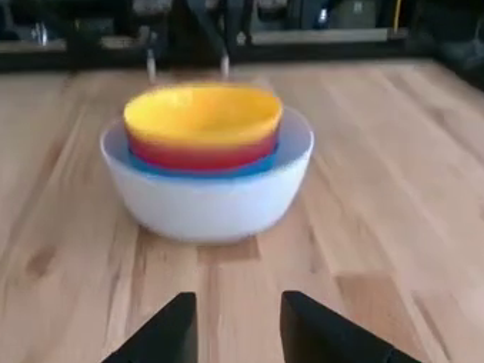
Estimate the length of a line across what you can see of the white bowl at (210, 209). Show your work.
Physical size ≈ 13.1 cm
Opposite edges: (115, 187), (304, 171)
Apparent size = √((304 - 115)² + (187 - 171)²) = 190 px
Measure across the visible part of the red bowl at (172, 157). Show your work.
Physical size ≈ 10.1 cm
Opposite edges: (130, 150), (273, 150)
Apparent size = 273 - 130 = 143 px
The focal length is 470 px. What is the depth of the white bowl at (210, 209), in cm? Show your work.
Depth = focal length · physical size / apparent size = 470 · 13.1 / 190 = 32.4 cm
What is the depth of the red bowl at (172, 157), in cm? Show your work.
Depth = focal length · physical size / apparent size = 470 · 10.1 / 143 = 33.2 cm
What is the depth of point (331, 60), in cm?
71.4
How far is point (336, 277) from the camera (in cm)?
30.6
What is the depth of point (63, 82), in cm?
65.1
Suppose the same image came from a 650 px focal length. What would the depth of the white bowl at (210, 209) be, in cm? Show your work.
Depth = focal length · physical size / apparent size = 650 · 13.1 / 190 = 44.8 cm
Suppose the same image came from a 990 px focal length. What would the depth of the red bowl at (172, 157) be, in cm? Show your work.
Depth = focal length · physical size / apparent size = 990 · 10.1 / 143 = 69.9 cm
